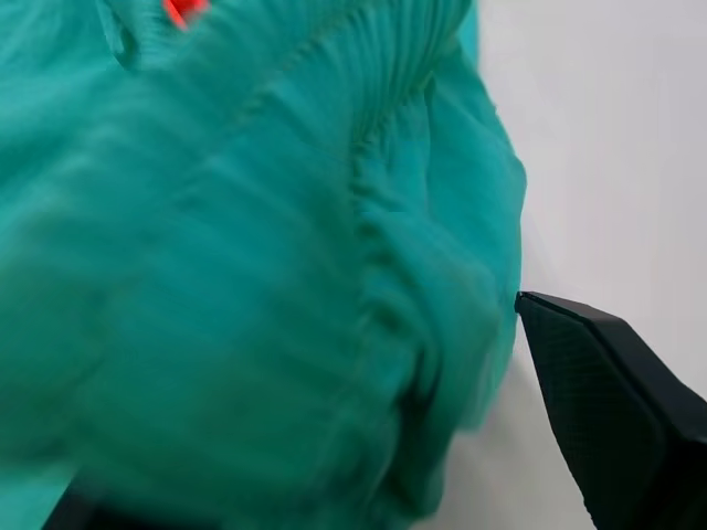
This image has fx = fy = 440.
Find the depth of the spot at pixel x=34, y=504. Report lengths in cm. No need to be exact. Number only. 11
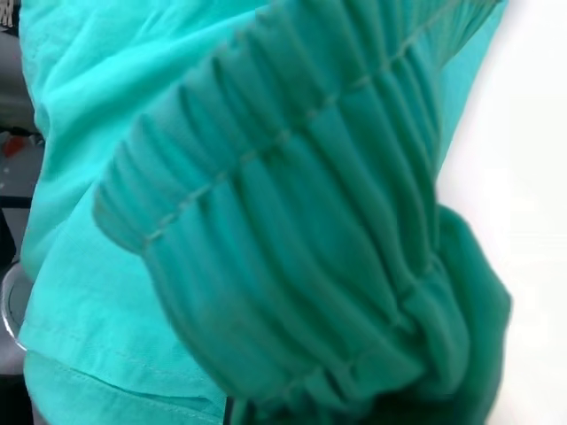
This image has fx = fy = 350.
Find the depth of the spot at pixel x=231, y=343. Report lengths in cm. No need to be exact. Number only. 9
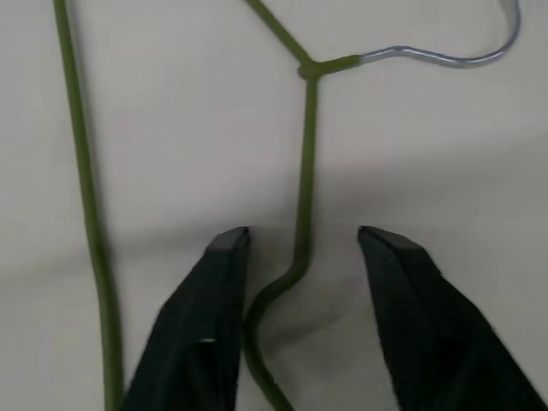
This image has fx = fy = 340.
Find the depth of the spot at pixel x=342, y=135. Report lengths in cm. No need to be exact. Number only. 12
